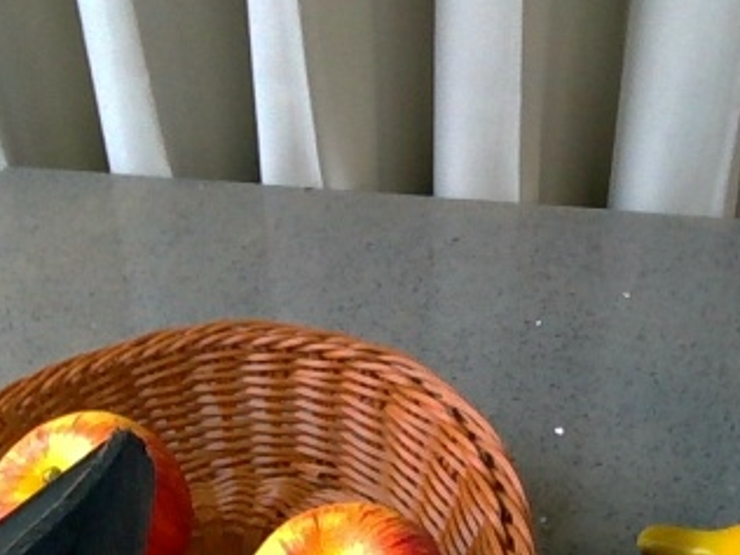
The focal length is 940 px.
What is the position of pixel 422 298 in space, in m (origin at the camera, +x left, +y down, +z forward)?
(-0.033, 0.013, 0.566)

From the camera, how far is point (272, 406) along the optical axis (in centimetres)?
41.6

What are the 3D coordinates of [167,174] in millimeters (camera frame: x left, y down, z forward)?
(151, -78, 714)

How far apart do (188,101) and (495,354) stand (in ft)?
1.039

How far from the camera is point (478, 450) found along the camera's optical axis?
0.342m

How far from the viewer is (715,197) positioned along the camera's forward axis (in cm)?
63.4

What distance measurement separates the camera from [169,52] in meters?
0.661

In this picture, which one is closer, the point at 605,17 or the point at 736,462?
the point at 736,462

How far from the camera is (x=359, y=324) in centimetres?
54.6

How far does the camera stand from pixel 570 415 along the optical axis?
1.542ft

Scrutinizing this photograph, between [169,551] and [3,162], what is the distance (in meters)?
0.491

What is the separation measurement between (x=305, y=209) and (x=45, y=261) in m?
0.176

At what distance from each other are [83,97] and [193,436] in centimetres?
40.1

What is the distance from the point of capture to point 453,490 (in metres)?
0.350

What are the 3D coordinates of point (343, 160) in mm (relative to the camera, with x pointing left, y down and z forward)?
(18, -84, 675)

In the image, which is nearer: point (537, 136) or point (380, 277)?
point (380, 277)

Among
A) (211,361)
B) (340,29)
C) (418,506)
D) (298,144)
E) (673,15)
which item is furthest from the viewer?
(298,144)

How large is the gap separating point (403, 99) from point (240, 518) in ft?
1.204

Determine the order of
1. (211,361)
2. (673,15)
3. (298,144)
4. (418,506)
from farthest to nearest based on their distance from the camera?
(298,144) → (673,15) → (211,361) → (418,506)

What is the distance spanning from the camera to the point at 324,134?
2.156ft

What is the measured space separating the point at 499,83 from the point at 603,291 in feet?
0.512

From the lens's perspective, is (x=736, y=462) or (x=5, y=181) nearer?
(x=736, y=462)

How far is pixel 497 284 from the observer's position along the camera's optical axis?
1.893 feet
